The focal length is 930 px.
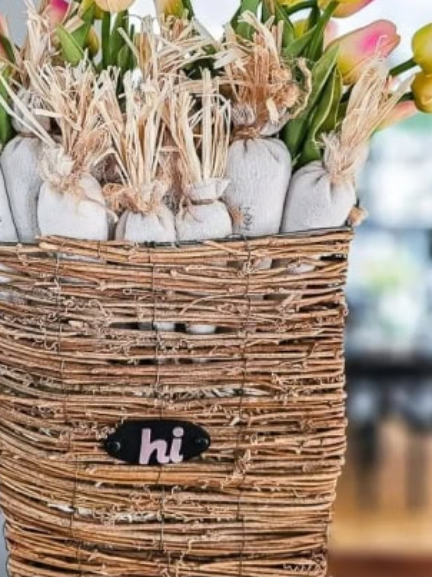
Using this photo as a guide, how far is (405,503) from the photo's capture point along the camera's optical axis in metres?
0.91

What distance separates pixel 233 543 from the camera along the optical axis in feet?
2.31

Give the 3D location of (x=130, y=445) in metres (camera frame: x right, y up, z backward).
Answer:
(-0.06, -0.11, -0.67)

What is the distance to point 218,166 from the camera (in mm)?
630

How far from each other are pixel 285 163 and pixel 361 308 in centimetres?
26

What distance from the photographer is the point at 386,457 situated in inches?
35.7

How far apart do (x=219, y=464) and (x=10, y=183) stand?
10.0 inches

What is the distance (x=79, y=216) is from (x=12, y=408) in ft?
0.54

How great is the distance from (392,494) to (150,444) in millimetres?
339

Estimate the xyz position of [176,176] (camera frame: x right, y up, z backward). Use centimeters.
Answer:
(-3, 8, -65)

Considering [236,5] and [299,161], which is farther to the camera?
[236,5]

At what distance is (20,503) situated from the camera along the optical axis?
71 cm

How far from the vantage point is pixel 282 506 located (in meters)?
0.70

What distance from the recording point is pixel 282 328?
666 millimetres

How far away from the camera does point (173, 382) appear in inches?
26.1

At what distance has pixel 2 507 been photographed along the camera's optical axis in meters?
0.73

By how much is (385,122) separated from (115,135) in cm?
21

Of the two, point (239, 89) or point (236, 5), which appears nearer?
point (239, 89)

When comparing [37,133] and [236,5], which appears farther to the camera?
[236,5]

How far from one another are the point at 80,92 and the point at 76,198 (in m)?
0.07

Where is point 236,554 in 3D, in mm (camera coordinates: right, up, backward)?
(15, -197, -707)
